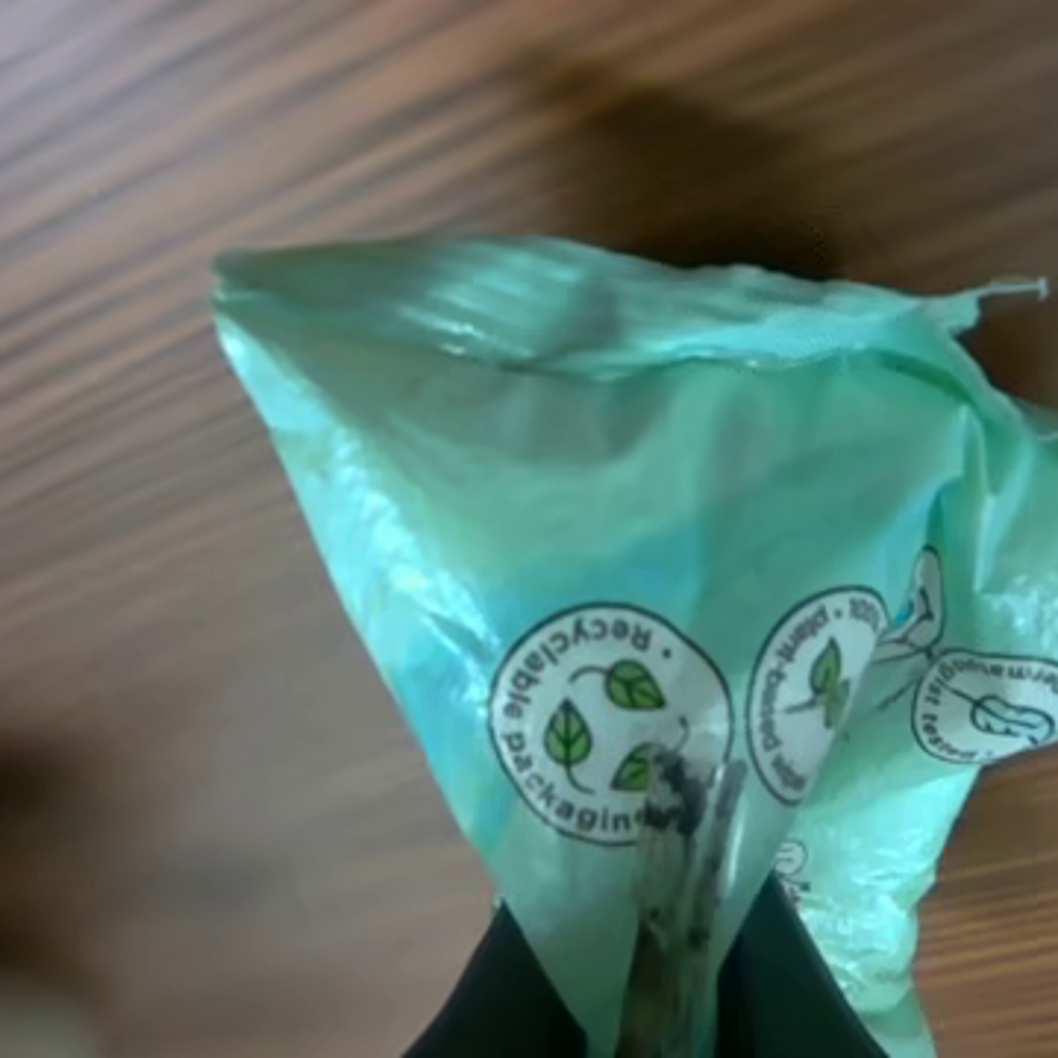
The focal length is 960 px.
The printed label at [612, 689] needs to end up where the green glove package at [709, 533] is; how far left/right, up/down and forward/back should it go by the camera's axes? I need it in cm.

right by 0.7, then up by 1.0, then forward by 0.2

Is the printed label wider than what fits between fingers that open to 3 cm?

no

